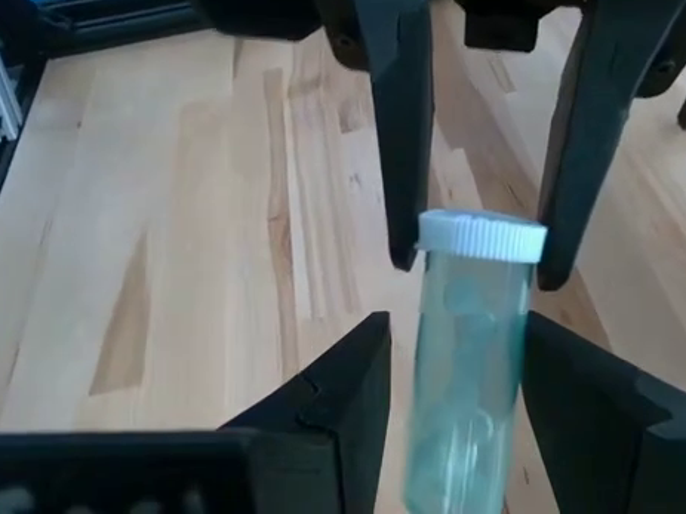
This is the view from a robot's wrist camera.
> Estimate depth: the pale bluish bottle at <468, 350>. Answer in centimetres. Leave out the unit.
9
